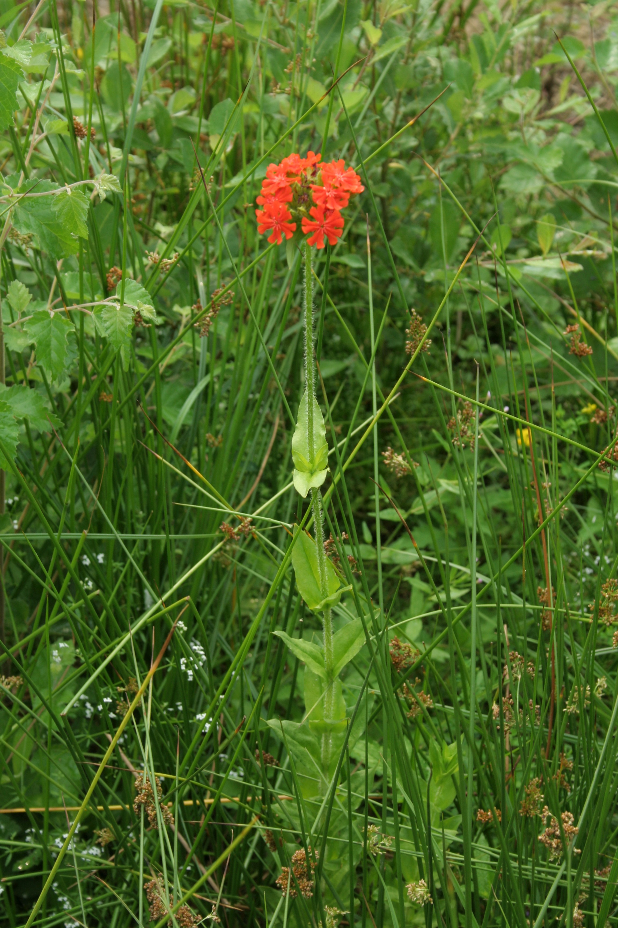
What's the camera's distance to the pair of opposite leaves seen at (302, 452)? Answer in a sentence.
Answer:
The z-distance from the camera to the pair of opposite leaves seen at (302, 452) is 817 mm.
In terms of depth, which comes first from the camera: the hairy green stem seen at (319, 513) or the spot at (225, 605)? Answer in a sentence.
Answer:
Between the hairy green stem seen at (319, 513) and the spot at (225, 605), the lens is nearest to the hairy green stem seen at (319, 513).
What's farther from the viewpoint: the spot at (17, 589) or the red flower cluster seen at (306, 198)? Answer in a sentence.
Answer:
Between the spot at (17, 589) and the red flower cluster seen at (306, 198), the greater distance from the camera belongs to the spot at (17, 589).
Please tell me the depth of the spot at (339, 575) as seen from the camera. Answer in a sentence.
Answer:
From where the picture was taken, the spot at (339, 575) is about 845 mm away.
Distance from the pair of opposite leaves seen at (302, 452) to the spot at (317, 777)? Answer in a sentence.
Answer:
As the crow flies, the spot at (317, 777) to the pair of opposite leaves seen at (302, 452) is 258 mm.
